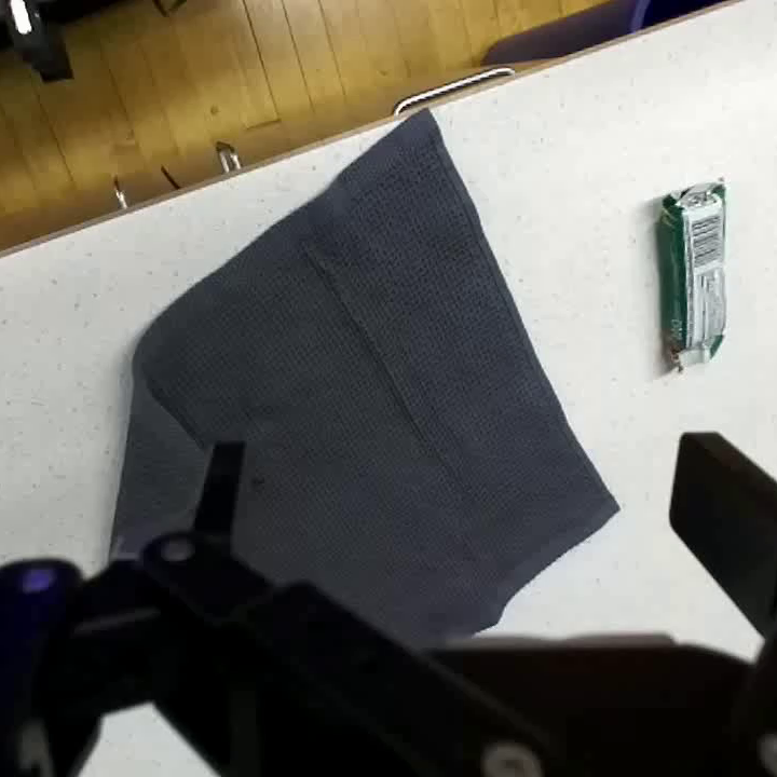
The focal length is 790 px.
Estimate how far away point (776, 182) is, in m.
0.562
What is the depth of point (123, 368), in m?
0.494
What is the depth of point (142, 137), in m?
1.256
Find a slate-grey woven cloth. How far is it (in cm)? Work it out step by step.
Position in the image: (362, 367)
Opposite edges: (114, 532), (527, 336)
Apparent size = √((527 − 114)² + (532 − 336)²) = 457 px
True size ≈ 31.0 cm
Depth = focal length × true size ÷ apparent size = 790 × 31.0 ÷ 457 = 53.6 cm
